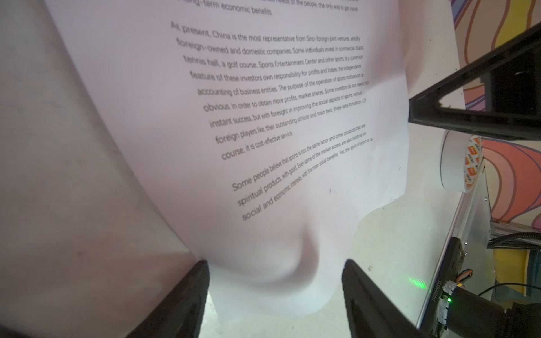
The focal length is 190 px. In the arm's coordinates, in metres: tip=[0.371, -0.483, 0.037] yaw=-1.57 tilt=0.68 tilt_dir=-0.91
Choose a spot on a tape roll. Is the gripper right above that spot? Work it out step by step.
Tape roll: pixel (461, 148)
Spot straight below the gripper: (251, 257)
Offset right in the image ≈ 0.310 m
Offset up in the image ≈ 0.061 m
Image right, in the arm's axes = (cos(yaw), sin(yaw)) = (cos(-1.57), sin(-1.57)) = (0.001, -1.000)
Image up, in the arm's axes = (-sin(yaw), cos(yaw)) = (1.000, 0.001)
Move = offset right · image right + offset up · image up = 0.310 · (0.001, -1.000) + 0.061 · (1.000, 0.001) = (0.061, -0.310) m
New position = tip + move = (0.371, -0.483) + (0.061, -0.310) = (0.432, -0.793) m
Length of the move = √(0.061² + (-0.310)²) = 0.316 m
Lined up (within 0.02 m)? 0.316 ≥ 0.02, so no
